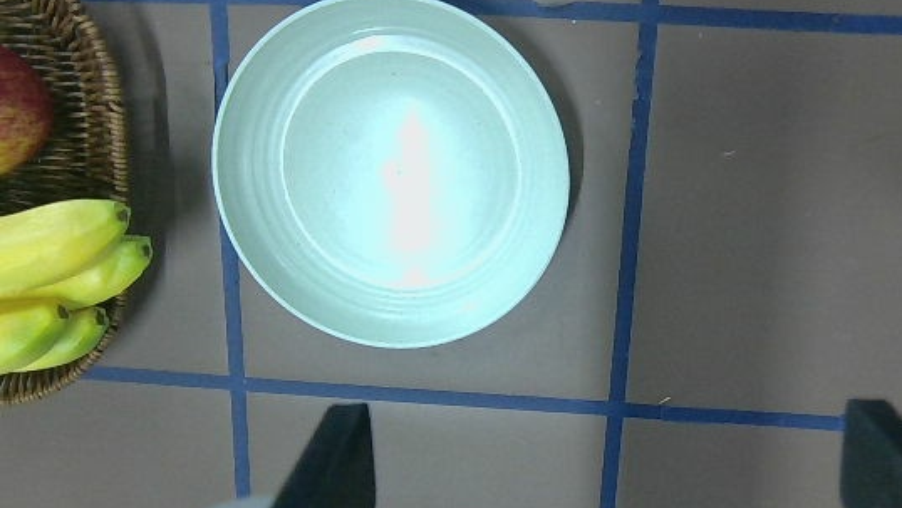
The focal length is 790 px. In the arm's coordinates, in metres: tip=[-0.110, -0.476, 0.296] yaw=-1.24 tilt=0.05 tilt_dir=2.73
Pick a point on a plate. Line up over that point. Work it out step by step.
Plate: at (393, 171)
Going straight down, the gripper lands at: (598, 170)
Offset right in the picture: about -0.117 m
Offset up in the picture: about 0.002 m
Picture right, in the arm's axes = (cos(yaw), sin(yaw)) = (cos(-1.24), sin(-1.24)) = (0.325, -0.946)
Picture up, in the arm's axes = (-sin(yaw), cos(yaw)) = (0.946, 0.325)
Move = offset right * picture right + offset up * picture up = -0.117 * (0.325, -0.946) + 0.002 * (0.946, 0.325) = (-0.036, 0.111) m
Target = tip + move = (-0.110, -0.476) + (-0.036, 0.111) = (-0.146, -0.365) m
Length of the move = sqrt((-0.036)^2 + 0.111^2) = 0.117 m
Lined up to begin with (within 0.02 m)? 0.117 >= 0.02, so no
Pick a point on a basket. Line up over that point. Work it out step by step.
Basket: at (46, 27)
Going straight down, the gripper lands at: (598, 170)
Offset right in the picture: about -0.306 m
Offset up in the picture: about 0.085 m
Picture right, in the arm's axes = (cos(yaw), sin(yaw)) = (cos(-1.24), sin(-1.24)) = (0.325, -0.946)
Picture up, in the arm's axes = (-sin(yaw), cos(yaw)) = (0.946, 0.325)
Move = offset right * picture right + offset up * picture up = -0.306 * (0.325, -0.946) + 0.085 * (0.946, 0.325) = (-0.019, 0.317) m
Target = tip + move = (-0.110, -0.476) + (-0.019, 0.317) = (-0.129, -0.159) m
Length of the move = sqrt((-0.019)^2 + 0.317^2) = 0.318 m
Lined up to begin with (within 0.02 m)? 0.318 >= 0.02, so no
